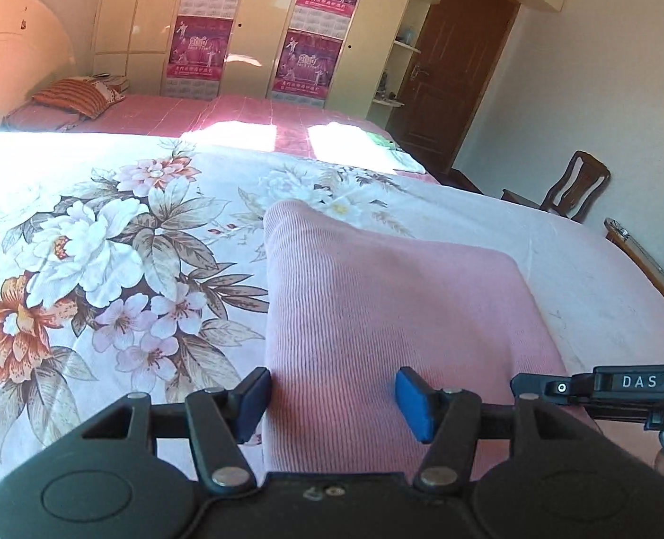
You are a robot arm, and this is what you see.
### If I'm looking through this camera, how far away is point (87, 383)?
0.5 feet

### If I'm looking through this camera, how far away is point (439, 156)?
10.9 feet

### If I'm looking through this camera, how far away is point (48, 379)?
0.5 feet

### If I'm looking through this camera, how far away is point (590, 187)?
6.3 feet

